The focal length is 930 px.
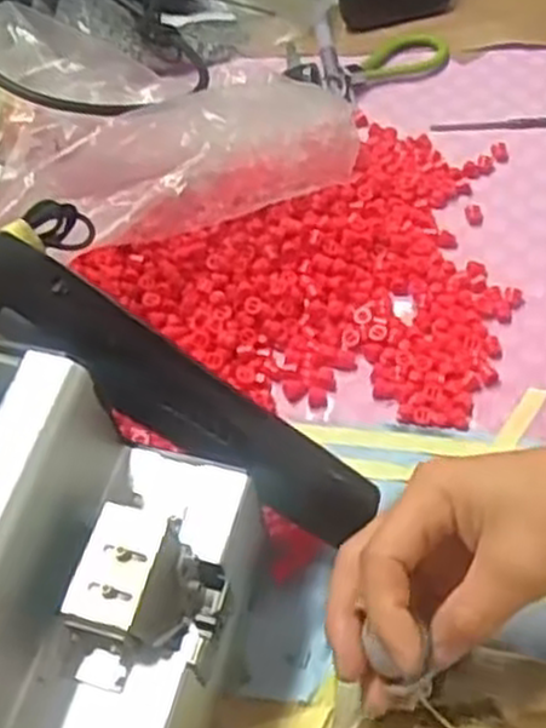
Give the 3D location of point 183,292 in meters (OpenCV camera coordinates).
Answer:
(-0.050, -0.040, 0.518)

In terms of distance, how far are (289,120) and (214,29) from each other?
0.645ft

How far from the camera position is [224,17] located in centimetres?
69.6

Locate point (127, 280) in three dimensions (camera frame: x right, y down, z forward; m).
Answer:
(-0.082, -0.047, 0.520)

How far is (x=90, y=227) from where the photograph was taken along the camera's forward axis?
44.3 cm

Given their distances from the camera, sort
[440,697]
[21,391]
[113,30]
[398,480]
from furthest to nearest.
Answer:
[113,30] → [398,480] → [440,697] → [21,391]

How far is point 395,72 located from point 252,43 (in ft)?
0.395

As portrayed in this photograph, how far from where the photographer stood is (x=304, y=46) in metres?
0.661

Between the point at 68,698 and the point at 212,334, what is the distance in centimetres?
21.1

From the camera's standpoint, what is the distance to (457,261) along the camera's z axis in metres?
0.529

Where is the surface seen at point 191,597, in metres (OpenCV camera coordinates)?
(-0.031, 0.088, 0.354)

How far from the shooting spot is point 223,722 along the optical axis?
1.303 feet

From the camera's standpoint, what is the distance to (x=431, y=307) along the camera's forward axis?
0.502 m

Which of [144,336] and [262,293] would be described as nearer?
[144,336]

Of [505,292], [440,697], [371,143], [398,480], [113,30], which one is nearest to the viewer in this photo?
[440,697]

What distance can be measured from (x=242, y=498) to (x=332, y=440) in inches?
4.21

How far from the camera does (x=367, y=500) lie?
40.9 centimetres

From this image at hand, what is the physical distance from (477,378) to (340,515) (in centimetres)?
11.8

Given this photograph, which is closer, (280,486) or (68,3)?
(280,486)

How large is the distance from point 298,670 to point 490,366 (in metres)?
0.179

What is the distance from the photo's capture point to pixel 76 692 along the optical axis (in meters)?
0.337

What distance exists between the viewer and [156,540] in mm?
347

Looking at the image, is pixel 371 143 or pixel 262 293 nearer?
pixel 262 293
